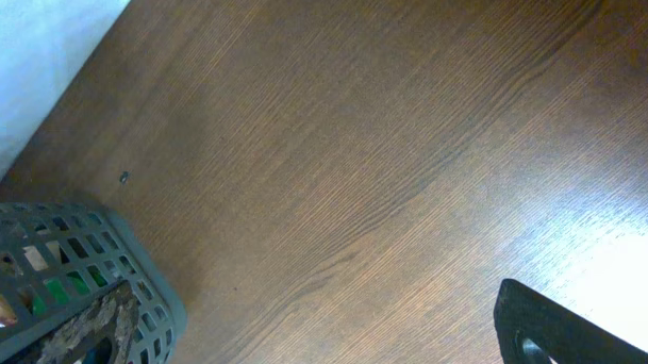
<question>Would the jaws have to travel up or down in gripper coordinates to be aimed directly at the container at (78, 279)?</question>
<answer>Move down.</answer>
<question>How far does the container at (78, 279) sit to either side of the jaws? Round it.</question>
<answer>Estimate: 25 cm to the left.</answer>
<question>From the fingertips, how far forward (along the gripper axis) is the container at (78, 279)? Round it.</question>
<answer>20 cm or so.</answer>
